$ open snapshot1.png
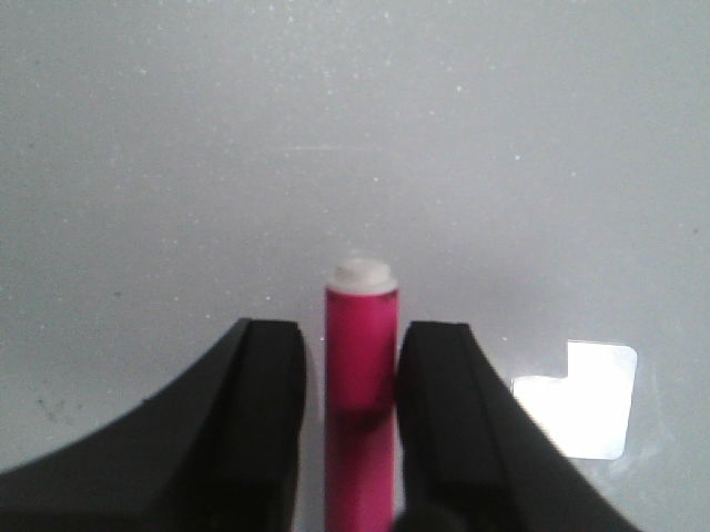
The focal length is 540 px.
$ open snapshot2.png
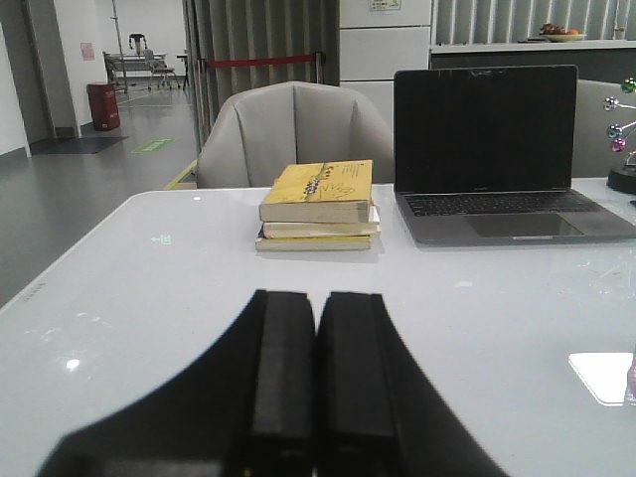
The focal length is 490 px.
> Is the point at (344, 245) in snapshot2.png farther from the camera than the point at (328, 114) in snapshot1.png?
yes
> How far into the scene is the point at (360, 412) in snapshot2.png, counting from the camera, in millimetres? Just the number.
73
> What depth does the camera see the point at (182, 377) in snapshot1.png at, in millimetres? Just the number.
87
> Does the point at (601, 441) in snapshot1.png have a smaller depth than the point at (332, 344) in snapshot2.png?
no
